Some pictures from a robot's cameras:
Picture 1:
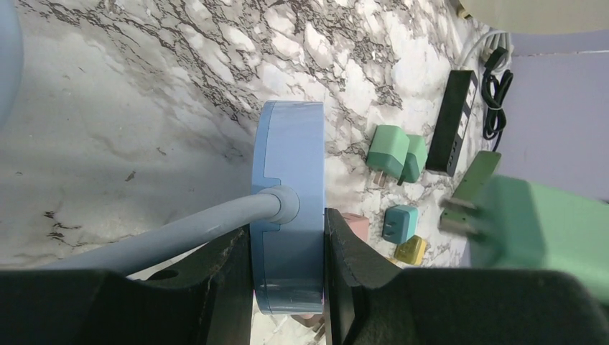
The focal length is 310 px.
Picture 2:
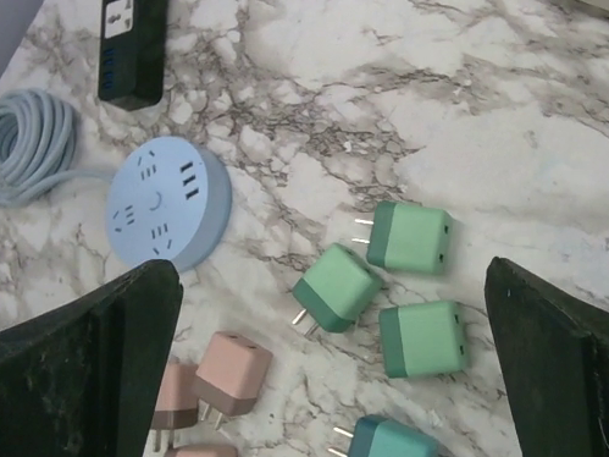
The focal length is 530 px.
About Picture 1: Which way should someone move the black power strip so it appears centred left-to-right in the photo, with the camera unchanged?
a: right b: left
b: left
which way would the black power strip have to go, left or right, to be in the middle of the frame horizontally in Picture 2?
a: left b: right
b: right
